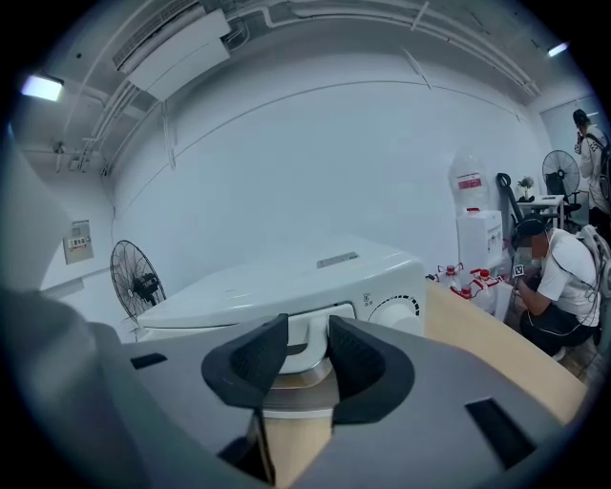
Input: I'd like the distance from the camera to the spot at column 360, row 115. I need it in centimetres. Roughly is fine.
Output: 84 centimeters or so.
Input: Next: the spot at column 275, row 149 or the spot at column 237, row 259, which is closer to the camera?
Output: The closer one is the spot at column 275, row 149.
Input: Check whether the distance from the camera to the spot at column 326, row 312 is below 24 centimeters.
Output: Yes
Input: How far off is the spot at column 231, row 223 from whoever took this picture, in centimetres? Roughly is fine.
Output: I'd estimate 104 centimeters.
